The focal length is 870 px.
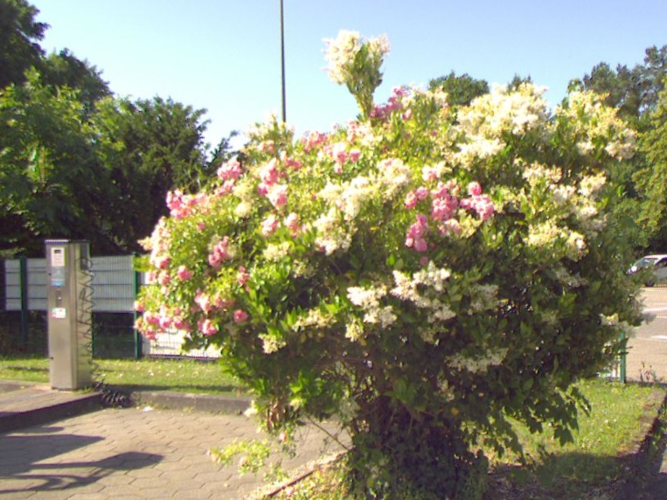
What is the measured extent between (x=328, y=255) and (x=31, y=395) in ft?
19.0

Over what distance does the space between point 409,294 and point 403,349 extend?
531 millimetres

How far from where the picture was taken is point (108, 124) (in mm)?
19865

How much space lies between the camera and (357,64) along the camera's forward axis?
4.14 meters

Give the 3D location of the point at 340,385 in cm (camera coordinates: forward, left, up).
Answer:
(457, -4, -69)

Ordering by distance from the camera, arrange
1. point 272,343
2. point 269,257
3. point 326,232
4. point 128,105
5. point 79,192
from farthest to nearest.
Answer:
point 128,105 → point 79,192 → point 272,343 → point 269,257 → point 326,232

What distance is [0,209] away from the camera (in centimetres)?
1699

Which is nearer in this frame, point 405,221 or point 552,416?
point 405,221

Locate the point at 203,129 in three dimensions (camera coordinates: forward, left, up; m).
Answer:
(20.06, 2.98, 2.65)

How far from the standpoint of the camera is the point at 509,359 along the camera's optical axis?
3756 millimetres

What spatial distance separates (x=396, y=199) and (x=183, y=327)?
1044mm

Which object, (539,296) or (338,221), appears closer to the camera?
(338,221)

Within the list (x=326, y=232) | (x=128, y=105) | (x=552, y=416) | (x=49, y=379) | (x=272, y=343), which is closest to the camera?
(x=326, y=232)

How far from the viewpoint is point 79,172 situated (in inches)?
680

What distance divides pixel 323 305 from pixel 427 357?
24.1 inches

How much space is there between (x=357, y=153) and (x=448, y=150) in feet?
1.46

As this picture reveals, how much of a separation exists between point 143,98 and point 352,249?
664 inches

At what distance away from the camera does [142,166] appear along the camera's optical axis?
16990mm

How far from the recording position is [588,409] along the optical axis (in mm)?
7346

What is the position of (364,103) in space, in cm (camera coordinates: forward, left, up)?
(423, -15, 68)

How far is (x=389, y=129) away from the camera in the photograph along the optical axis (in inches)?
160

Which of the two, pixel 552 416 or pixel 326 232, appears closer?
pixel 326 232

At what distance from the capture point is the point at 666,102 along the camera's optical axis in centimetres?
5371
